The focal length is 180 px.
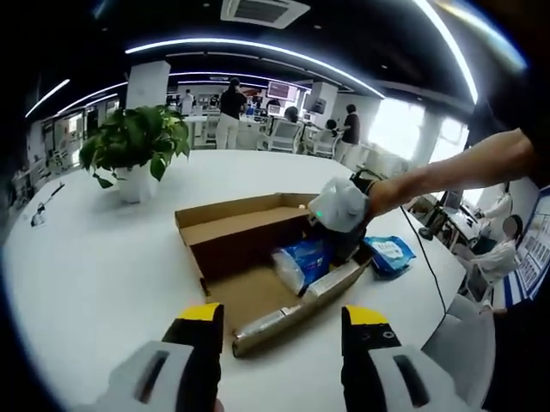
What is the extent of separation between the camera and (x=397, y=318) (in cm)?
28.5

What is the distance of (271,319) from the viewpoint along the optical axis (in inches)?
9.06

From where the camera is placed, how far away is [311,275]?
0.301 m

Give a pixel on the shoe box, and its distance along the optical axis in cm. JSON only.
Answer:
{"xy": [249, 257], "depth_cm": 33.1}

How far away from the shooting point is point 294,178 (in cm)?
76.2

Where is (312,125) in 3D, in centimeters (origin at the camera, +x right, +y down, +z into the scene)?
(59.6, -198.4, 327.0)

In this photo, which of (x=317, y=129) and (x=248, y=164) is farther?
(x=317, y=129)

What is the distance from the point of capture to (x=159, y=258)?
29.8cm

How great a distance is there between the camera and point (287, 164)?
0.923 meters

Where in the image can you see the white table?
(94,266)

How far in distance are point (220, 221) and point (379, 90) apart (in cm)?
557.1

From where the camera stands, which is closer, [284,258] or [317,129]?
[284,258]

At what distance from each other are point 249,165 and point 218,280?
0.628 m

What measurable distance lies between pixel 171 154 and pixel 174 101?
6.202 meters

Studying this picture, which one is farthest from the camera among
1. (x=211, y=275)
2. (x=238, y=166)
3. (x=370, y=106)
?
(x=370, y=106)

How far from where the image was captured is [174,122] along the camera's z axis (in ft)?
1.347

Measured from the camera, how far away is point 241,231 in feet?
0.932

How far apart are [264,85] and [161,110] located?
6.400 meters

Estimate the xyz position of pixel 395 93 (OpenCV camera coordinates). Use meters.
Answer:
(3.126, -3.612, 3.293)
